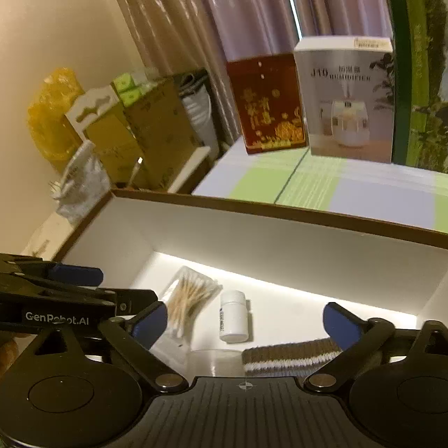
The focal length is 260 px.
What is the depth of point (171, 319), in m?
0.25
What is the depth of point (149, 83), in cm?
99.0
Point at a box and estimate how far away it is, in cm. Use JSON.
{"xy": [346, 75], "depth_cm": 27.3}
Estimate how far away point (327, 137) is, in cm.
36.6
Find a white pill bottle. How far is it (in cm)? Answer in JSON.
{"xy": [233, 313], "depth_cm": 23.8}
